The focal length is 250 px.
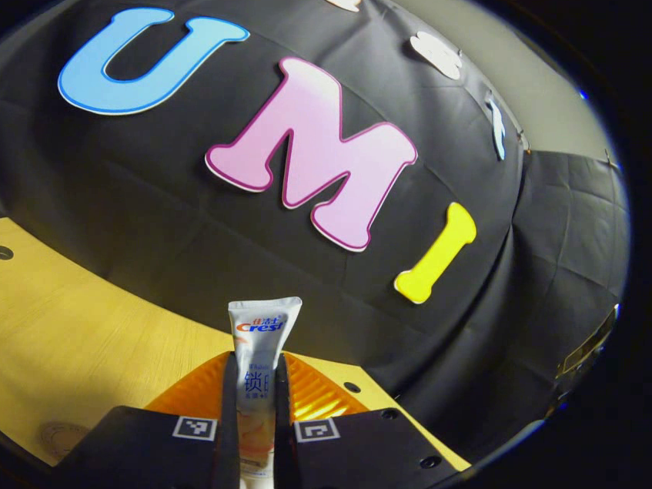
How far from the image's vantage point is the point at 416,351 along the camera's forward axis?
0.73 meters

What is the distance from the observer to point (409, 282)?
59.7 centimetres

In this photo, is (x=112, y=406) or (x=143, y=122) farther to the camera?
(x=143, y=122)

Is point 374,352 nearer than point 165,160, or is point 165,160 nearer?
point 165,160

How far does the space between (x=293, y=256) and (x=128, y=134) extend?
1.318 feet

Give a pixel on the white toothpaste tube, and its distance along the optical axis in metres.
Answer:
(261,341), 0.125 metres

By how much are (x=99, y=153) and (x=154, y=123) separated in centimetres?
11.8

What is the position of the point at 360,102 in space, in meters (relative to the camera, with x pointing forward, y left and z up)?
(0.427, -0.091, 0.324)

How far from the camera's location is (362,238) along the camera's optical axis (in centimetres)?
51.5

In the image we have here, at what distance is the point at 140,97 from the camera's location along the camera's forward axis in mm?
253

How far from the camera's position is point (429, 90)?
0.49 meters

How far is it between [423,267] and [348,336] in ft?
0.90

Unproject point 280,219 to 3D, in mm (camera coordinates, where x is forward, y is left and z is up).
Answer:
(436, 80, 51)

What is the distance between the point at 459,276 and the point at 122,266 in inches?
33.68

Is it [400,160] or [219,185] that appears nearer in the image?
[219,185]

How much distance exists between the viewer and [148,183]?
0.32 meters

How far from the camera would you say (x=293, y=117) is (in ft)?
1.26

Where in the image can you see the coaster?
(61,435)

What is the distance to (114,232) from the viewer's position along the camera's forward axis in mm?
324
